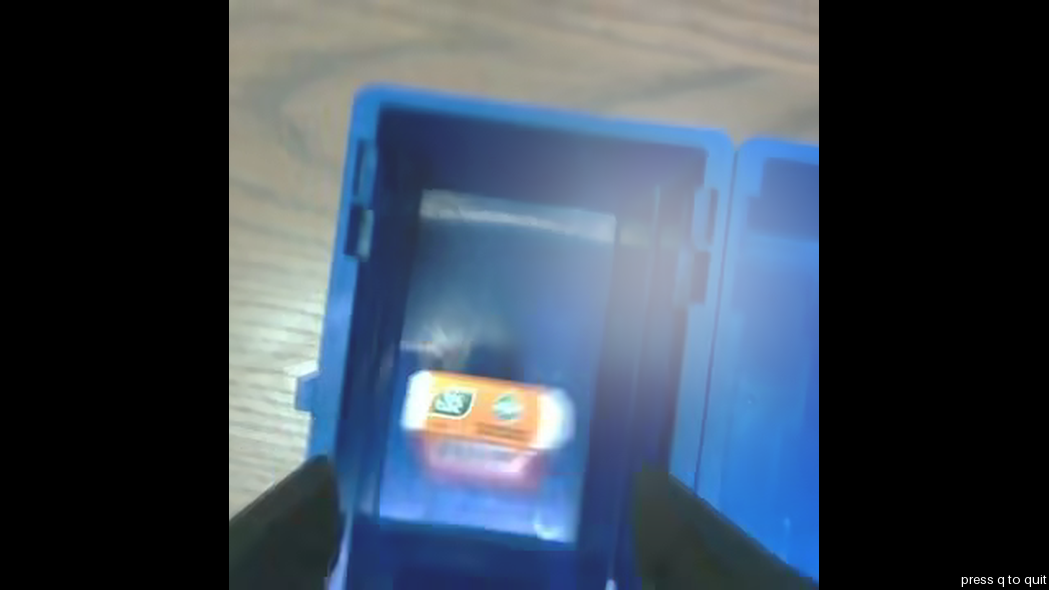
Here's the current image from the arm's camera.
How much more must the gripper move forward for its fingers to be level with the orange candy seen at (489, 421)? Approximately 72 mm.
